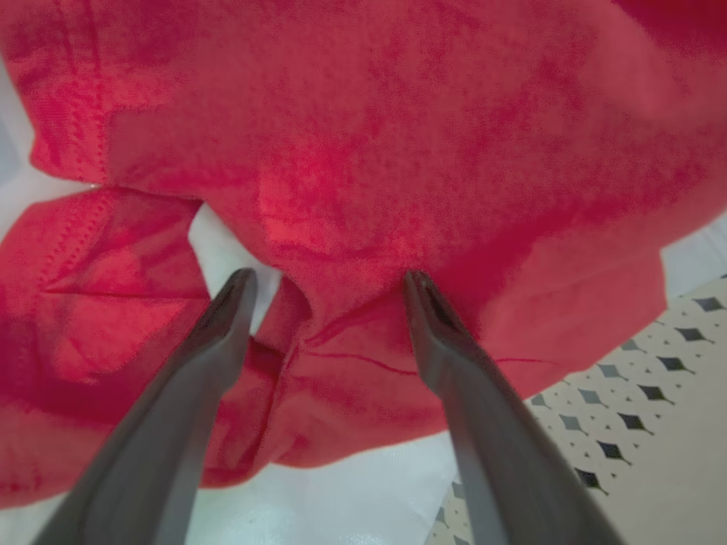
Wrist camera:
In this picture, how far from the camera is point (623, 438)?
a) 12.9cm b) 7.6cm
a)
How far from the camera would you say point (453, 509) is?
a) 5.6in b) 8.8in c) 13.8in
a)
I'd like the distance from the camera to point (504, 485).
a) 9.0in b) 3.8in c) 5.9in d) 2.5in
d)
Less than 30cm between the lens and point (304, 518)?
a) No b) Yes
b)
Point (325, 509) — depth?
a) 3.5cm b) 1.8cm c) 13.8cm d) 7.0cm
c)
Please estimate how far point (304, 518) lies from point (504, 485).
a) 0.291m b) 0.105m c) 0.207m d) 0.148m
b)
